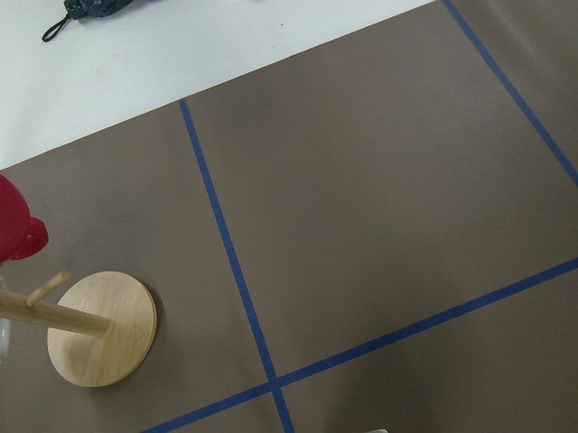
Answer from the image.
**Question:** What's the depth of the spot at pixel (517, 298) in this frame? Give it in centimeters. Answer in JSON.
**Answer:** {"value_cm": 43.9}

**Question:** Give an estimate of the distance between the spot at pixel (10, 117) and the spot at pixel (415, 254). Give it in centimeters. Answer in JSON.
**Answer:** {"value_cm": 72.9}

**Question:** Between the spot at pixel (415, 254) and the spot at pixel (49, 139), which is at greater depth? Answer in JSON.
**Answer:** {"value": "spot at pixel (49, 139)"}

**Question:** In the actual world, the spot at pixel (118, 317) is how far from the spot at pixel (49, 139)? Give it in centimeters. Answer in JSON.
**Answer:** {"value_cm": 40.4}

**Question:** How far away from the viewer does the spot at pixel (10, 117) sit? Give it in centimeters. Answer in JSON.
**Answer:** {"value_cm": 74.5}

